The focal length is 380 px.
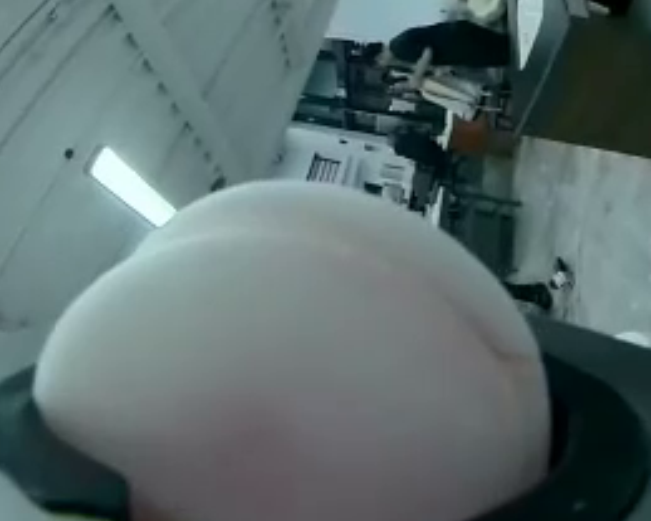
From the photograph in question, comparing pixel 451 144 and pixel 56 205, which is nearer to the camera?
pixel 56 205

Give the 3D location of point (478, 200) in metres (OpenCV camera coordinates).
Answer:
(1.533, -0.535, 3.682)

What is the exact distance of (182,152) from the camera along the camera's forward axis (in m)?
2.855

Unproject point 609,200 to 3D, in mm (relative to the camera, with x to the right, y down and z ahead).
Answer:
(1461, -206, 1733)

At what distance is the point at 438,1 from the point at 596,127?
5162mm

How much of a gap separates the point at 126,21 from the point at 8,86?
0.819 m

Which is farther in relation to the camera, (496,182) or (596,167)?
(496,182)

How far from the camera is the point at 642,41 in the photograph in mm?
650

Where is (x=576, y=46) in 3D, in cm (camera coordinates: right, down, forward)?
(62.6, -46.2, 72.4)

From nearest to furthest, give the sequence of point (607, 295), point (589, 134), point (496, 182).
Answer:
point (589, 134) → point (607, 295) → point (496, 182)

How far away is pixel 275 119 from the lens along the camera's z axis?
4.137 metres

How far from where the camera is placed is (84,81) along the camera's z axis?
170.1 centimetres

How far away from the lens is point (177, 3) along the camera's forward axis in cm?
211.1

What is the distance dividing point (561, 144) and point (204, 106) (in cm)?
265.9

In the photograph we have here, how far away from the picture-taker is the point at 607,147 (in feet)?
3.361

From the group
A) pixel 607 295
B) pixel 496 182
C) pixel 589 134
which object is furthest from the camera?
pixel 496 182

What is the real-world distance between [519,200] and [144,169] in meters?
3.250

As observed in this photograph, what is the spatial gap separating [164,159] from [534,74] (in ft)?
8.359

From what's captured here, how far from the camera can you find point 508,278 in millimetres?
3381

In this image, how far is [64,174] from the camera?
72.37 inches

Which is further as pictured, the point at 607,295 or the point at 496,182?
the point at 496,182

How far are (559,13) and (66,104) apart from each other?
2223 mm

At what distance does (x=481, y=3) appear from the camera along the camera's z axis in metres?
3.985
